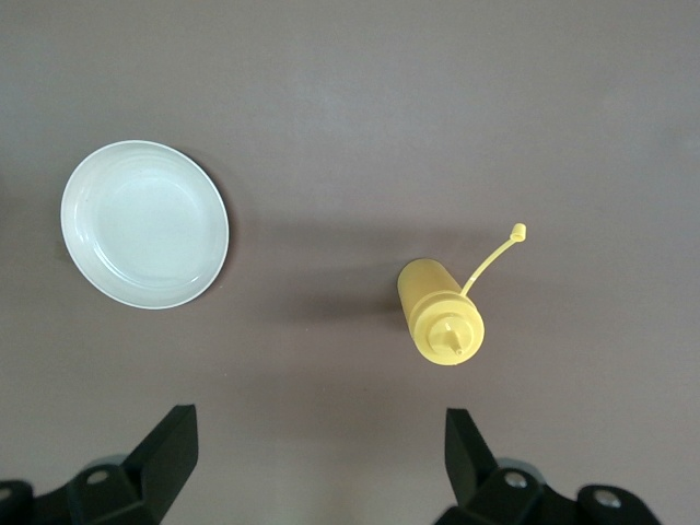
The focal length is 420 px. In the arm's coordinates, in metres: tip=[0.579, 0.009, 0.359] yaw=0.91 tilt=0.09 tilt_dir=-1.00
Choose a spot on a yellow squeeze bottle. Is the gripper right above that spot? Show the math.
Yellow squeeze bottle: at (445, 323)
Spot straight below the gripper: (349, 255)
Error right in the image ~ 0.086 m
Error up in the image ~ -0.029 m
Image right, in the arm's axes = (cos(yaw), sin(yaw)) = (cos(0.91), sin(0.91)) = (0.614, 0.790)
Image up, in the arm's axes = (-sin(yaw), cos(yaw)) = (-0.790, 0.614)
Move = error right * image right + error up * image up = 0.086 * (0.614, 0.790) + (-0.029) * (-0.790, 0.614) = (0.076, 0.050) m
Goal = tip + move = (0.579, 0.009) + (0.076, 0.050) = (0.655, 0.059) m
Length of the move = sqrt(0.076**2 + 0.050**2) = 0.091 m
Lined up (within 0.02 m)? 0.091 >= 0.02, so no
